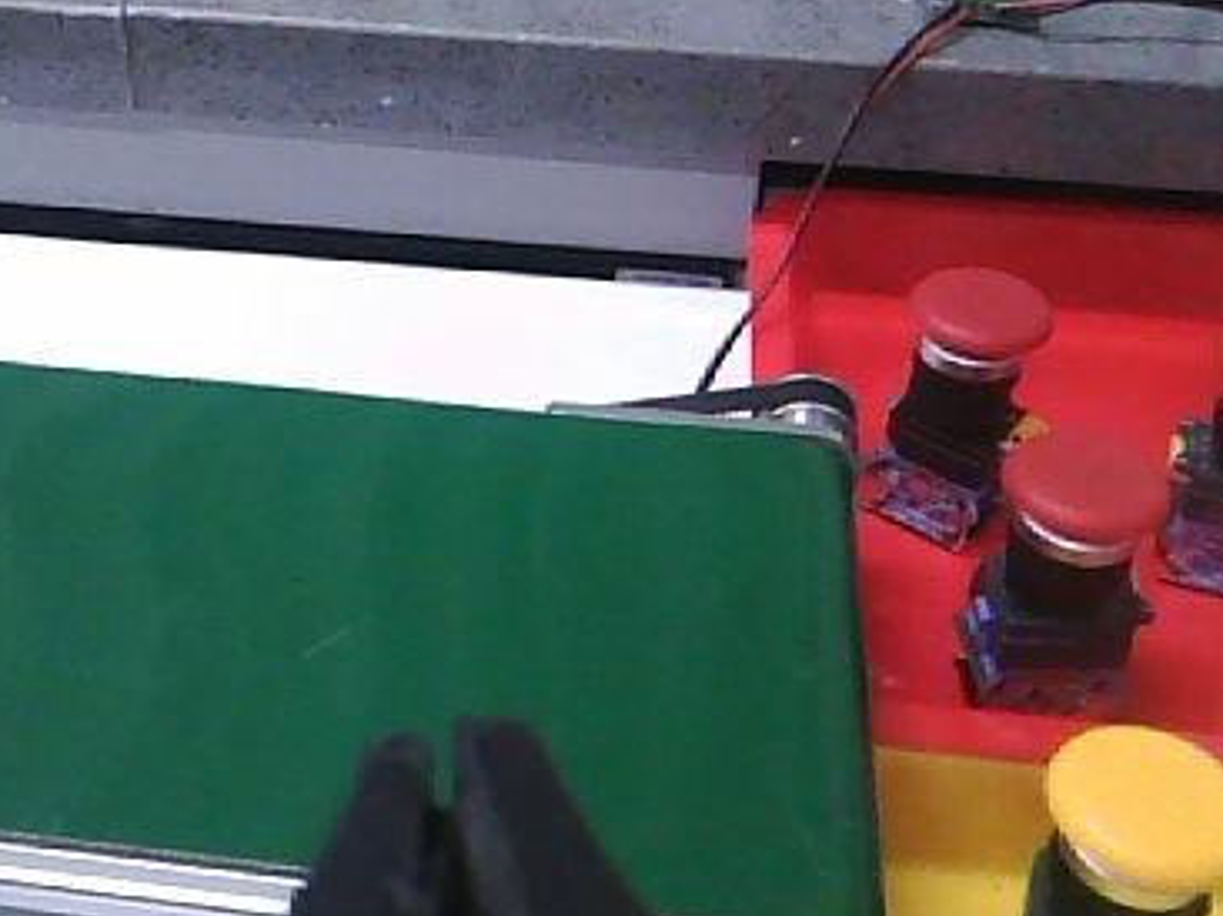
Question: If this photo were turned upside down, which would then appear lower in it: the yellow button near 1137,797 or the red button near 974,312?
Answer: The red button.

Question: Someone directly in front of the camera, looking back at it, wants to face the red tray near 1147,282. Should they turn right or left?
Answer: Left.

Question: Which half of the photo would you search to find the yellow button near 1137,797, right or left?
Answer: Right.

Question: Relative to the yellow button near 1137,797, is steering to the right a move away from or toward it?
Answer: Toward.

